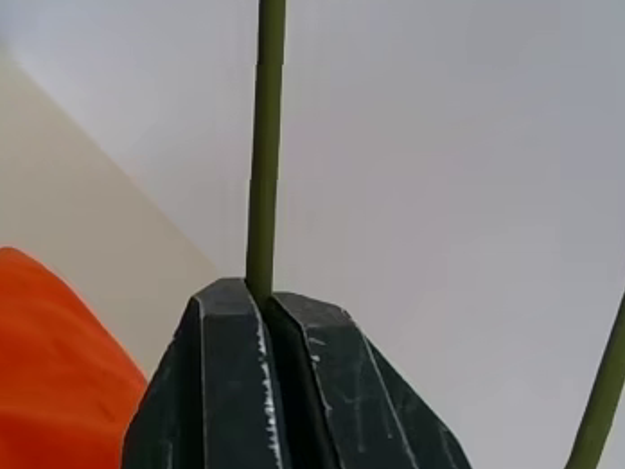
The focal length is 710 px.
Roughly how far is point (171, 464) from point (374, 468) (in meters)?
0.02

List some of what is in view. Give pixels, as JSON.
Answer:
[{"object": "wire", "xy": [268, 70]}]

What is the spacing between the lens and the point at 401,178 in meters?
0.62

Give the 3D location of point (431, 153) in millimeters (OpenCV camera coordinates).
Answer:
(96, -66, 610)

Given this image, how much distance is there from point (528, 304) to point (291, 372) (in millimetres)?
541

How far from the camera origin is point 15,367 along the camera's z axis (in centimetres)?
26.0

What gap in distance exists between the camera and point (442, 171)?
0.61 meters

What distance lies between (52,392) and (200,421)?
8.78 inches

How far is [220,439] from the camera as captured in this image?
0.202ft

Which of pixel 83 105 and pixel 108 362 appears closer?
pixel 108 362

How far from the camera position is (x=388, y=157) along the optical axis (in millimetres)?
620

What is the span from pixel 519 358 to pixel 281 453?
55.5cm

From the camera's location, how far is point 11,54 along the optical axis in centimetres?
73.1

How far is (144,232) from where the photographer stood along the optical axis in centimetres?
59.1

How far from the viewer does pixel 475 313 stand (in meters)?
0.60

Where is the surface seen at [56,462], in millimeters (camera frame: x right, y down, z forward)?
(-85, 77, 225)

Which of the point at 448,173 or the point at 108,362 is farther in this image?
the point at 448,173
